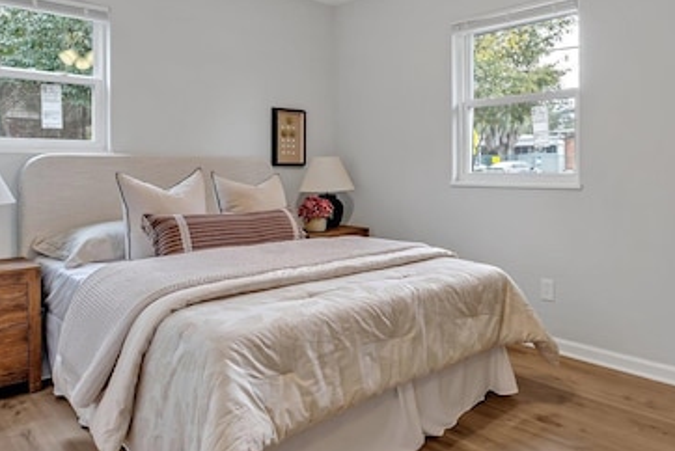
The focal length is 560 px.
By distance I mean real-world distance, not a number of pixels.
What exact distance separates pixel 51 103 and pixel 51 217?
2.41 feet

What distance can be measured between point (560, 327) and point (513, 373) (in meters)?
0.61

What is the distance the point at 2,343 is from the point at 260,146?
86.1 inches

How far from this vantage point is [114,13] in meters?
3.67

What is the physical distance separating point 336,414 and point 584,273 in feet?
6.46

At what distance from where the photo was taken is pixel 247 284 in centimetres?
224

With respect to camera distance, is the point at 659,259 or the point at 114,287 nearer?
the point at 114,287

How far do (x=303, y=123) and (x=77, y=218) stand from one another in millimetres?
1916

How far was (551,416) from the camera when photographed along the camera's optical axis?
2611 mm

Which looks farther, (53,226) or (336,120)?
(336,120)

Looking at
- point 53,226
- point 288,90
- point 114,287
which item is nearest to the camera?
point 114,287

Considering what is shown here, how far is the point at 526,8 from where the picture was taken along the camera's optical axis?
3426 millimetres

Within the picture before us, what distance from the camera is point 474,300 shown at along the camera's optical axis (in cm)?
256

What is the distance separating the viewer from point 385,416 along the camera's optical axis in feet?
7.43

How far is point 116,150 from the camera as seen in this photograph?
3.76m

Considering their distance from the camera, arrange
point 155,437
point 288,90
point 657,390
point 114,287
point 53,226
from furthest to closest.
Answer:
1. point 288,90
2. point 53,226
3. point 657,390
4. point 114,287
5. point 155,437

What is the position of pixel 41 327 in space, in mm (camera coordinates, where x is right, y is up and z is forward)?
(-1536, -518, 3136)

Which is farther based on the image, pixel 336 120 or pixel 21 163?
pixel 336 120

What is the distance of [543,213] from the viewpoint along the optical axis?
345 cm

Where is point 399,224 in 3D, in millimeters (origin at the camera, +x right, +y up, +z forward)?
(509, 19, 4436)

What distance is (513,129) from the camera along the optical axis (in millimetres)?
3654

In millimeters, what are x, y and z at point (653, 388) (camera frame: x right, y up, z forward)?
(1667, -852, 2889)

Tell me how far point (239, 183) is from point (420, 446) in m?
2.20
